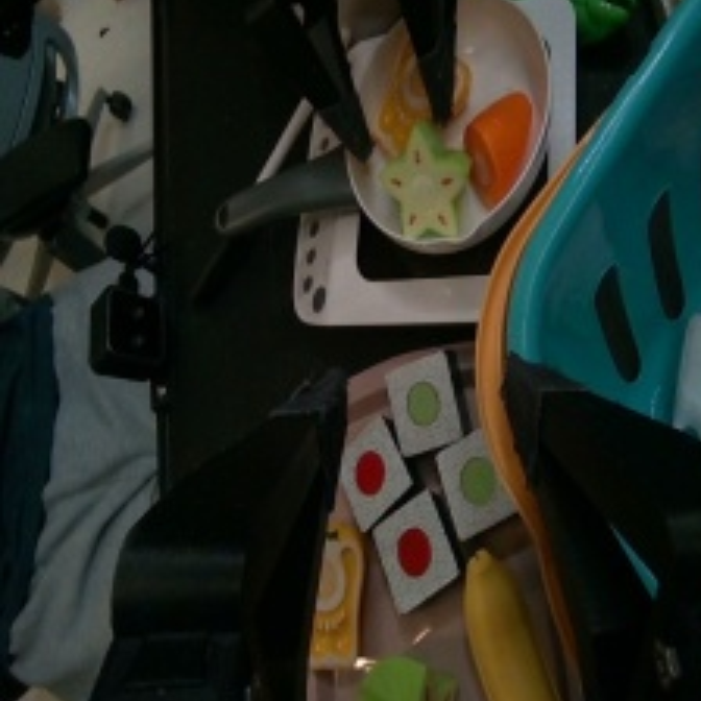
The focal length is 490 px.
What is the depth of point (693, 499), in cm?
7.5
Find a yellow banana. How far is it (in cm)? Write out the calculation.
Location: (511, 668)
Edges: (474, 657), (533, 635)
Span in the image = √((533 - 474)² + (657 - 635)²) = 63 px
True span ≈ 2.9 cm
Distance from the camera = focal length · true span / span in the image = 490 · 2.9 / 63 = 22.6 cm
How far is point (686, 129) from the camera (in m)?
0.191
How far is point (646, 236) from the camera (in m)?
0.204
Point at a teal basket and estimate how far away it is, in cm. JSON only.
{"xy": [658, 223], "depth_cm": 20.7}
